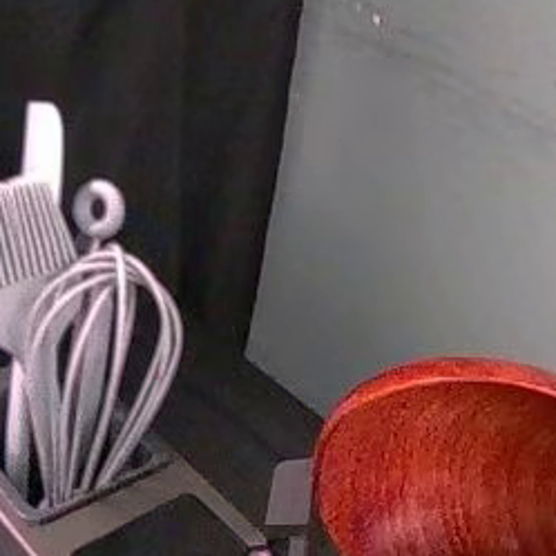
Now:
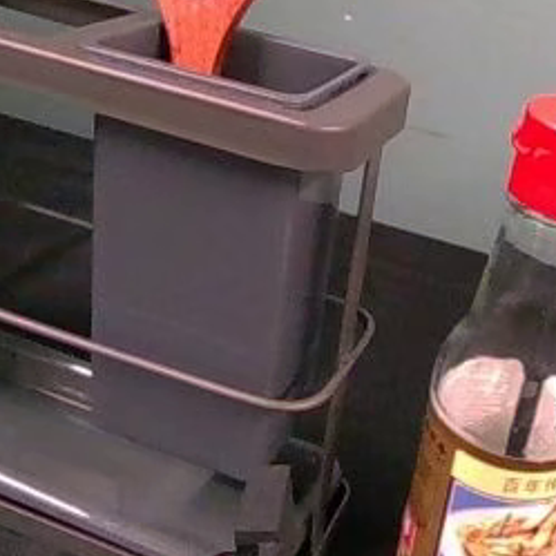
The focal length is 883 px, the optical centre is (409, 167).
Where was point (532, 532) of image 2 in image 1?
out of view
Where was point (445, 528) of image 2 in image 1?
out of view
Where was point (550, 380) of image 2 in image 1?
out of view
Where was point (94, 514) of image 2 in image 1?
out of view
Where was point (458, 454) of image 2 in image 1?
out of view
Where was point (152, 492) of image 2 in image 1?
out of view
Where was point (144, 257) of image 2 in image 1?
out of view
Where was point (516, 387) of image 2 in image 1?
out of view
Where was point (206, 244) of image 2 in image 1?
out of view
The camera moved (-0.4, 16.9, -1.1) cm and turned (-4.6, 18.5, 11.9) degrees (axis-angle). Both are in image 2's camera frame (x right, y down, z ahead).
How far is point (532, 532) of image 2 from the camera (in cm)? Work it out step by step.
In image 1: out of view, so can't triangulate
Depth ~ 22.8 cm
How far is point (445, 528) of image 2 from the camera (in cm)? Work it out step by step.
In image 1: out of view, so can't triangulate
Depth ~ 23.3 cm
